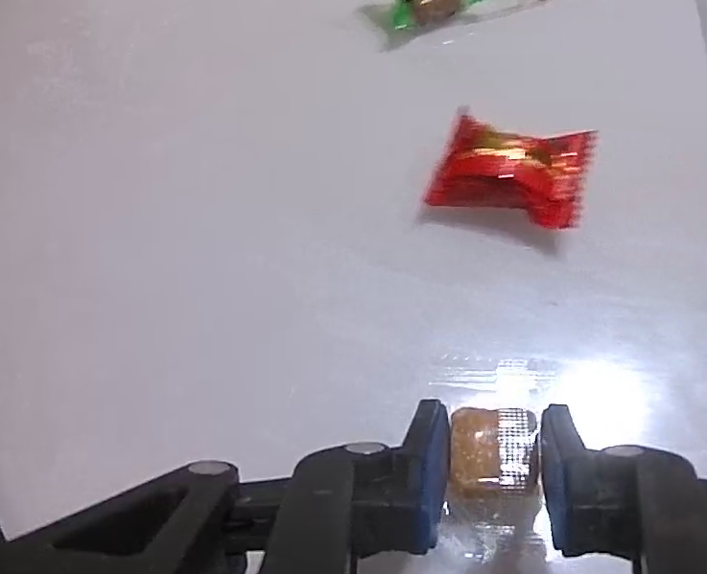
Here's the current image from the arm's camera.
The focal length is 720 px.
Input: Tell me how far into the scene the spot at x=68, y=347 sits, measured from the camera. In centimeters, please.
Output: 21.2 centimeters
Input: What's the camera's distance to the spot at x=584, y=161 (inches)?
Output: 8.2 inches
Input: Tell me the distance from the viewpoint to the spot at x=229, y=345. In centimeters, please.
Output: 20.9 centimeters
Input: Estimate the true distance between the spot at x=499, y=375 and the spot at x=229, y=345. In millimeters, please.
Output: 78 millimeters
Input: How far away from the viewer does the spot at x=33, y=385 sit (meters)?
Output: 0.206 meters
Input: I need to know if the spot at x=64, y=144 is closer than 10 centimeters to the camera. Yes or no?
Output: no
